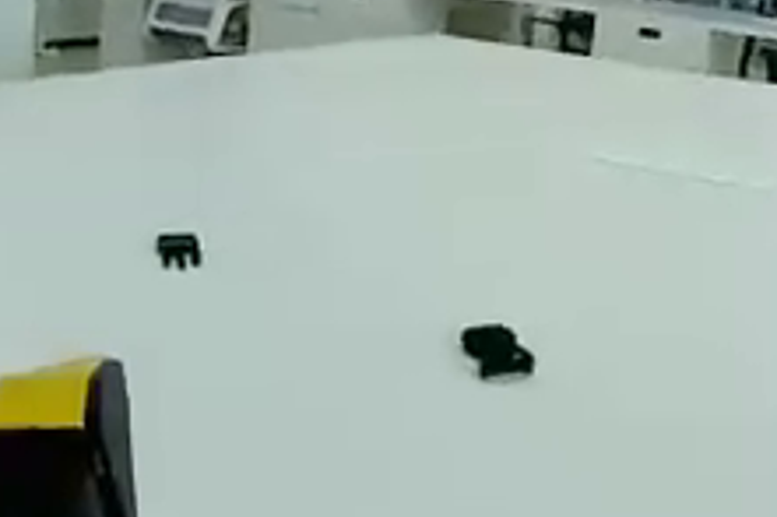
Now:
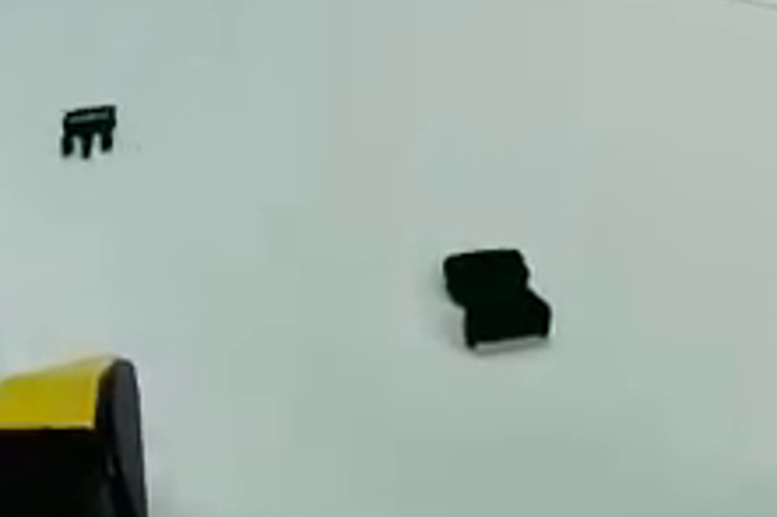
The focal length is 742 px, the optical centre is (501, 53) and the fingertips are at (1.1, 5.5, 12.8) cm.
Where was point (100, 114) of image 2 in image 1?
[185, 239]
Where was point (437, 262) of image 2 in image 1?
[454, 332]
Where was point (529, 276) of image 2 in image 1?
[521, 343]
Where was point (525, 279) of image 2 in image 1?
[519, 345]
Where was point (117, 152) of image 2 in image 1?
[202, 268]
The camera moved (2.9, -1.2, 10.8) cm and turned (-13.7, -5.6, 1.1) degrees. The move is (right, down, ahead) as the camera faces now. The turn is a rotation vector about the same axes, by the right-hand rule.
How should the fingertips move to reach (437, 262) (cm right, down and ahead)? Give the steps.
In image 1: (454, 332)
Lens distortion: too large to triangulate
Depth by eye ≈ 18.8 cm
Right of the camera = (x - centre x) · depth / focal length = (437 - 501) · 18.8 / 742 = -1.6 cm
Down from the camera = (y - centre y) · depth / focal length = (262 - 53) · 18.8 / 742 = 5.3 cm
From the fingertips = (right, down, depth) - fingertips = (-1.6, 5.3, 18.8) - (1.1, 5.5, 12.8) = (-2.7, -0.2, 6.0) cm
Between the fingers? no
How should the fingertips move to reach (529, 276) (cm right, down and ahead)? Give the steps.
In image 1: (521, 343)
Lens distortion: too large to triangulate
Depth by eye ≈ 17.4 cm
Right of the camera ≈ 0.7 cm
Down from the camera ≈ 5.4 cm
From the fingertips = (right, down, depth) - fingertips = (0.7, 5.4, 17.4) - (1.1, 5.5, 12.8) = (-0.4, -0.1, 4.6) cm
Between the fingers? no
